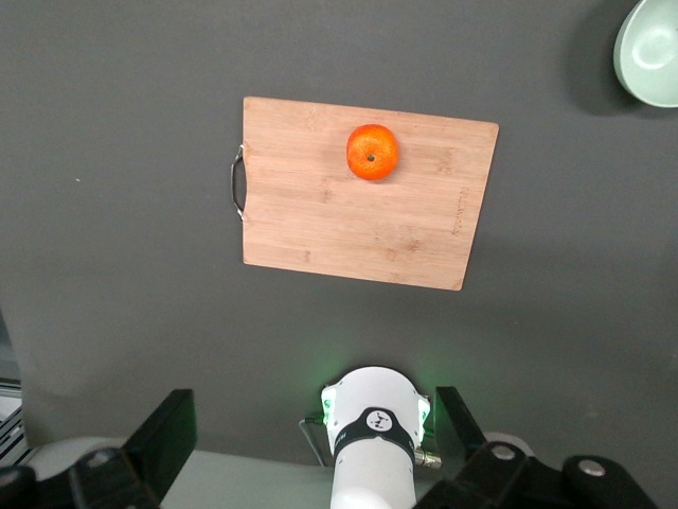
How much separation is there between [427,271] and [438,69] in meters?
0.272

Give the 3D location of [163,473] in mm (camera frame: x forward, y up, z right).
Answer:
(124, -65, -55)

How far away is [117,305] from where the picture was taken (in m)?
0.684

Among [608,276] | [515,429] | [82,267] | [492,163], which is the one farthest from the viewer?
[515,429]

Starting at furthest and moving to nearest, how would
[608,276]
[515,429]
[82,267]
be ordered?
[515,429] → [82,267] → [608,276]

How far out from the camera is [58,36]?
0.532m

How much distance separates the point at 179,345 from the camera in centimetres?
70.2

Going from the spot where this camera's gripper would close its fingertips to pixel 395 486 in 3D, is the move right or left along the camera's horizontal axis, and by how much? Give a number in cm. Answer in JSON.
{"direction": "right", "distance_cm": 7.8}

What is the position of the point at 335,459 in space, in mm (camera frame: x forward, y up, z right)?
(582, -285, -10)

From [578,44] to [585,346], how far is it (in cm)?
43.2

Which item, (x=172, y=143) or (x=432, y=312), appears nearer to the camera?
(x=172, y=143)

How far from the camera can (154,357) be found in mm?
717

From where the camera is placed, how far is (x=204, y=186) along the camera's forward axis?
0.593m

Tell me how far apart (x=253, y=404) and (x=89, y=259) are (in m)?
0.369

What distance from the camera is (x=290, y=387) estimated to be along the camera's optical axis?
715 millimetres

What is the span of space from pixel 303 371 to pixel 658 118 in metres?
0.620

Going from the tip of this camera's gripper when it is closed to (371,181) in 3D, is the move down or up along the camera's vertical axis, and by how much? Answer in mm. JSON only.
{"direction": "up", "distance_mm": 167}

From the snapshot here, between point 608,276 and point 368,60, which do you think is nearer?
point 368,60

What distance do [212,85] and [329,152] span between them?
17.8 cm

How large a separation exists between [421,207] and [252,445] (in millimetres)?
551

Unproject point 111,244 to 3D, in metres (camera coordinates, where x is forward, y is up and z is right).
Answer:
(0.642, 0.023, -0.362)

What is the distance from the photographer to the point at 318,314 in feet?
2.150

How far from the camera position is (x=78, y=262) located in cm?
65.8

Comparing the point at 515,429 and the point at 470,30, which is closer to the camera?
the point at 470,30

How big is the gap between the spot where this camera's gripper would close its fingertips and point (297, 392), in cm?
58.4

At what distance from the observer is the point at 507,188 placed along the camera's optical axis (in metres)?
0.558

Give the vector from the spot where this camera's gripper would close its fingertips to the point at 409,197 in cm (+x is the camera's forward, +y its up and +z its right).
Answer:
(39.9, 14.6, 10.2)
